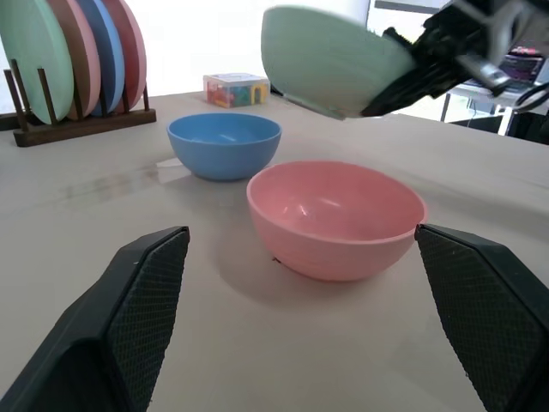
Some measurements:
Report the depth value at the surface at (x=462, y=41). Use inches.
10.4 inches.
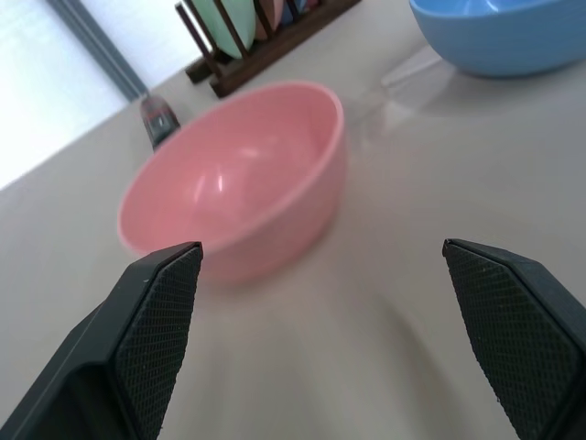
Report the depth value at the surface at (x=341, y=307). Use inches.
6.7 inches.
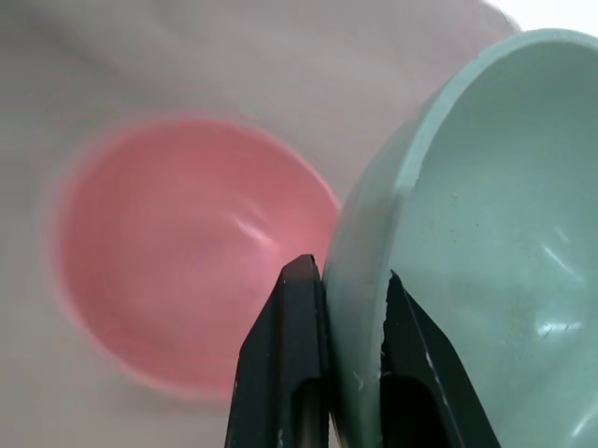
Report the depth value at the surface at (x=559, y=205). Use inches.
5.6 inches.
